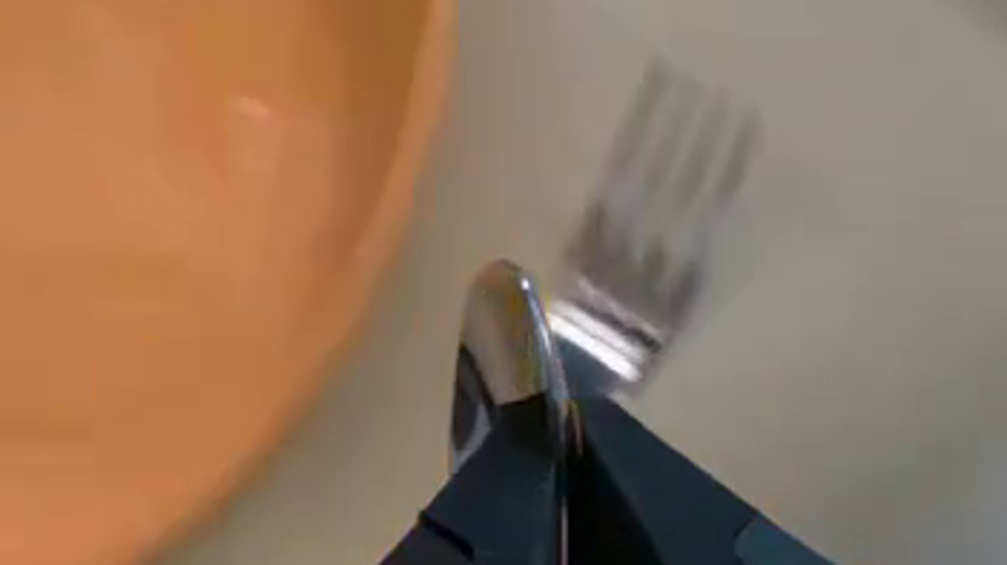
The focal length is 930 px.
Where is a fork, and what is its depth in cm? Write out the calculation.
Position in the image: (658, 236)
Opposite edges: (586, 210), (710, 263)
Size in the image = √((710 − 586)² + (263 − 210)²) = 135 px
Actual size ≈ 2.7 cm
Distance from the camera = focal length × actual size / size in the image = 930 × 2.7 / 135 = 18.6 cm
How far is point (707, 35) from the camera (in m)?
0.19
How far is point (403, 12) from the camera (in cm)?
19.9
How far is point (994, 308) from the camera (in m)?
0.16
